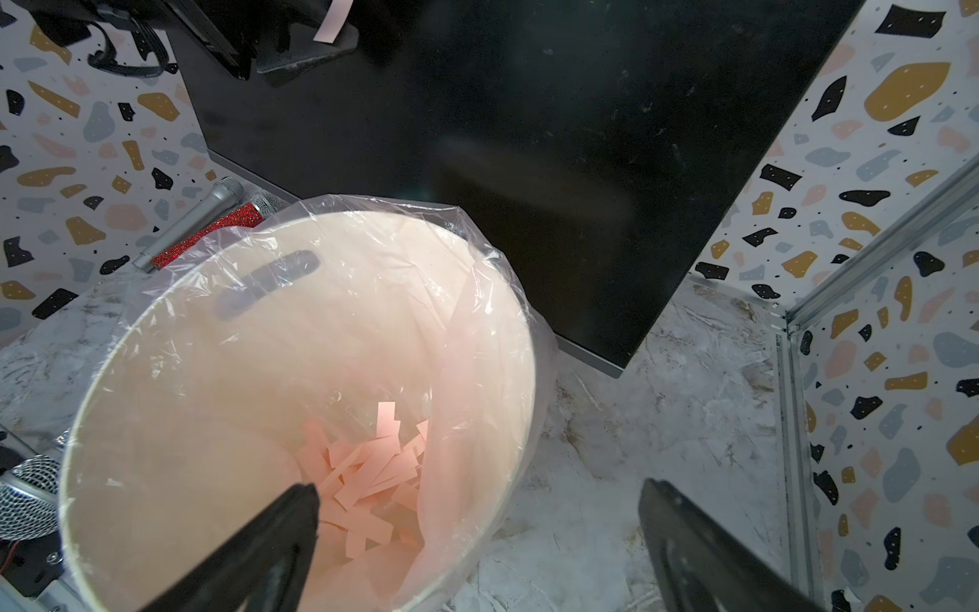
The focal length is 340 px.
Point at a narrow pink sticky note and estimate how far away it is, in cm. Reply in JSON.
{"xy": [311, 460], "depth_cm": 33.6}
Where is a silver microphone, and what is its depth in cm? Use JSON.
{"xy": [226, 194], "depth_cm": 69.0}
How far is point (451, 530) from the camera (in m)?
0.17
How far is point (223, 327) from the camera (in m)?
0.27
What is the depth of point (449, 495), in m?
0.19
